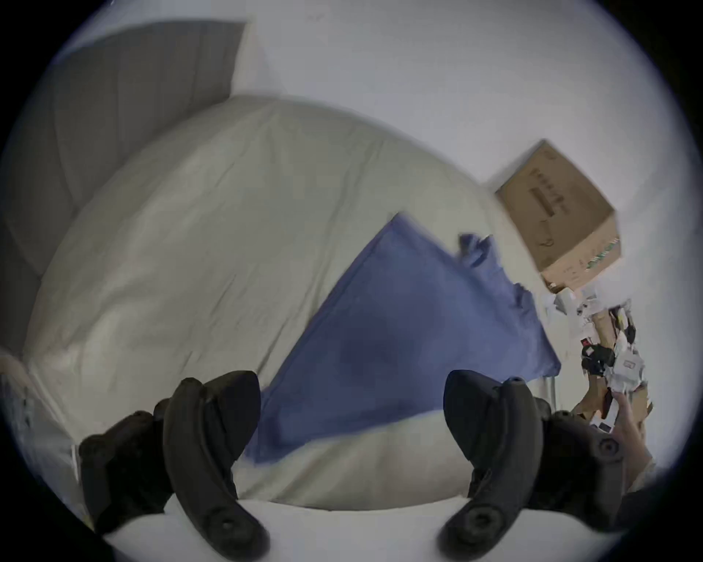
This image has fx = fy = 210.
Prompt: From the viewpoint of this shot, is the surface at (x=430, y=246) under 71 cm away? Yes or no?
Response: Yes

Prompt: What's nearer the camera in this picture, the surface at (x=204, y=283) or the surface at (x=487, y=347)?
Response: The surface at (x=204, y=283)

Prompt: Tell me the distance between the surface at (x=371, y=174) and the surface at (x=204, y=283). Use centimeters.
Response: 43.1 cm

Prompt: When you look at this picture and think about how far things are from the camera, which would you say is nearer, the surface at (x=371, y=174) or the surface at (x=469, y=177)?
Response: The surface at (x=371, y=174)

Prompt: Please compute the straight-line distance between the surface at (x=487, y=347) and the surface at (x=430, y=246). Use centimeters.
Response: 23.6 cm

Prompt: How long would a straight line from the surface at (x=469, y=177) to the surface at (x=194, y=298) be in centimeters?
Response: 119.0 cm

